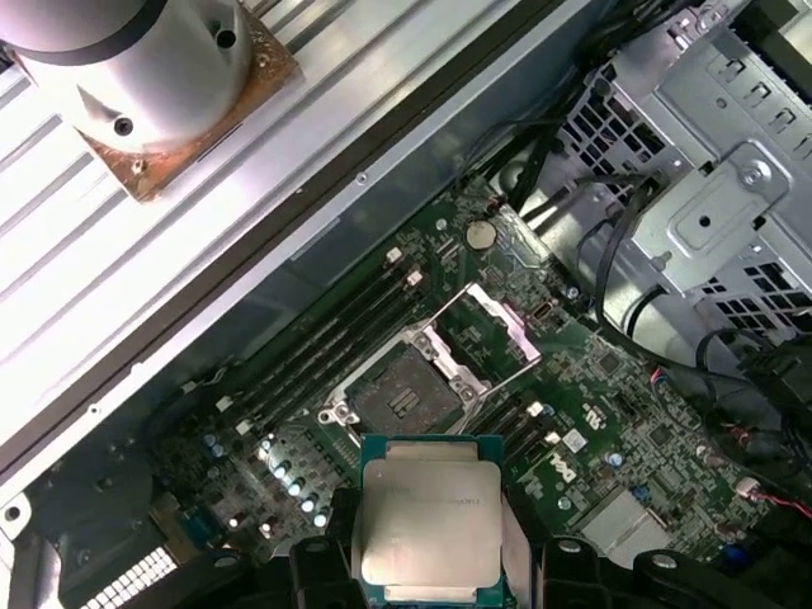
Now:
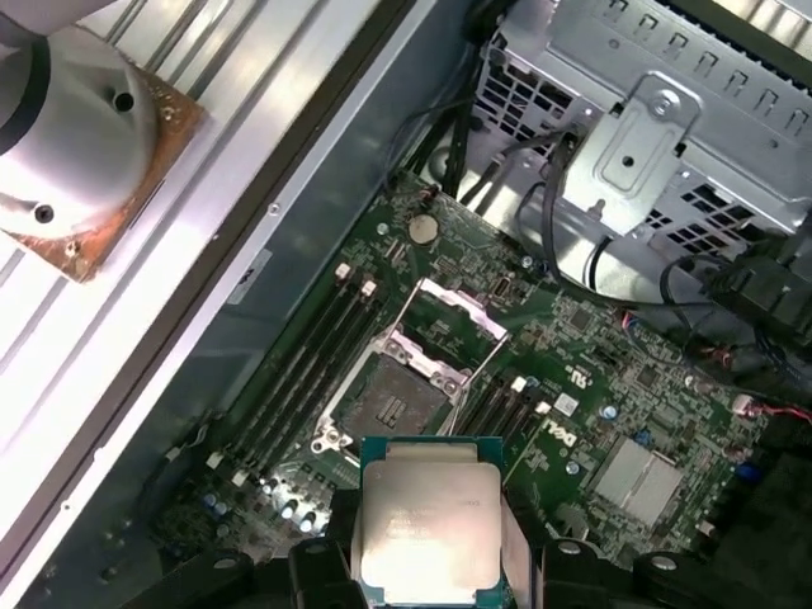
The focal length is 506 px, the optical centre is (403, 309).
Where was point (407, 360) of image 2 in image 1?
[432, 358]
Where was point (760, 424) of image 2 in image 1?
[760, 511]
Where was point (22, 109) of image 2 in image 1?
[135, 22]
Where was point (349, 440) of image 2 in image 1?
[356, 419]
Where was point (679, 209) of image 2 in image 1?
[737, 281]
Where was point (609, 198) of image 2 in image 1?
[677, 252]
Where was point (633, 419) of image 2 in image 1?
[636, 472]
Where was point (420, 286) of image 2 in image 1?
[467, 289]
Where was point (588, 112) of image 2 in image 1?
[676, 163]
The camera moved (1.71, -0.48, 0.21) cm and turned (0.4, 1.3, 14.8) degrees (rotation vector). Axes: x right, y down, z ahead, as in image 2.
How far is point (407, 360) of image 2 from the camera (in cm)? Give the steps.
Same point in image 1: (432, 358)
Lens distortion: small
Corrected for the turn = (432, 358) rotated by (-0.4, -1.3, -14.8) degrees = (433, 354)
Disparity in x = 433 - 407 = 26 px
Pixels from centre = 433 - 403 = 30 px
Depth = (focal length * move right - pixels from centre * move ahead) / disparity = (506 * 1.71 - 30 * 0.21) / 26 = (865.26 - 6.3) / 26 = 858.96 / 26 = 33.0 cm
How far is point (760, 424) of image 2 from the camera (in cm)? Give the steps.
Same point in image 1: (760, 511)
Lens distortion: small
Corrected for the turn = (760, 511) rotated by (-0.4, -1.3, -14.8) degrees = (783, 417)
Disparity in x = 783 - 760 = 23 px
Pixels from centre = 783 - 403 = 380 px
Depth = (focal length * move right - pixels from centre * move ahead) / disparity = (506 * 1.71 - 380 * 0.21) / 23 = (865.26 - 79.8) / 23 = 785.46 / 23 = 34.2 cm
